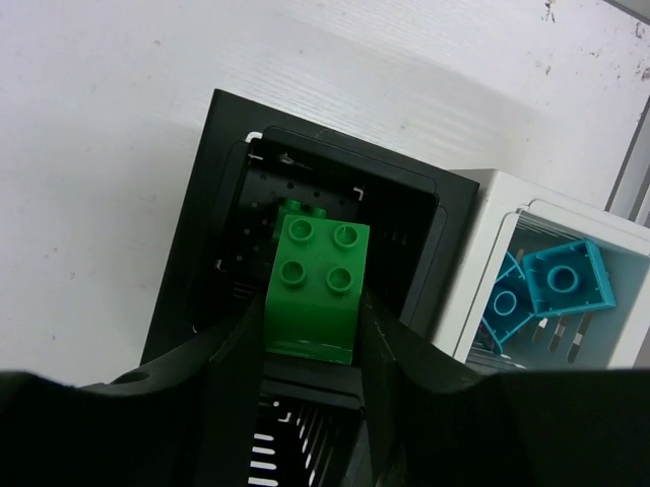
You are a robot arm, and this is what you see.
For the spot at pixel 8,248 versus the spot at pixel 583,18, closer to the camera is the spot at pixel 8,248.
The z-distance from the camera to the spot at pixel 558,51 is two hundred ninety-five millimetres.
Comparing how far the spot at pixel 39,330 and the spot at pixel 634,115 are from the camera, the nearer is the spot at pixel 39,330.
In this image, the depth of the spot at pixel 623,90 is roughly three hundred eleven millimetres.
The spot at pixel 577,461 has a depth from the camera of twenty-nine millimetres.
